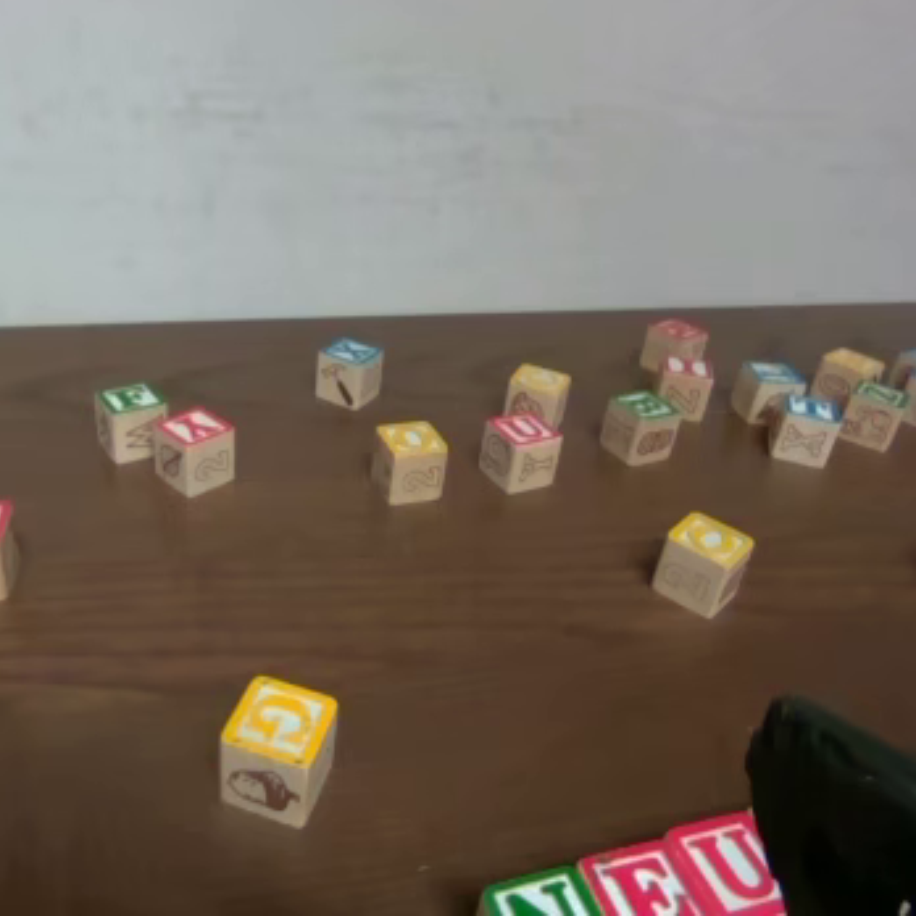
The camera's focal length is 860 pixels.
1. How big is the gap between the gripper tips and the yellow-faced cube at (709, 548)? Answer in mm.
316 millimeters
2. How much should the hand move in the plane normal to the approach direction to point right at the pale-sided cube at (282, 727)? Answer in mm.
17 millimeters left and 127 millimeters down
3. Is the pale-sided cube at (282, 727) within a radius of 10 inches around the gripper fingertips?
Yes
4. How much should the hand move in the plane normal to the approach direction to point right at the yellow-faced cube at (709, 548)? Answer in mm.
160 millimeters right and 130 millimeters down
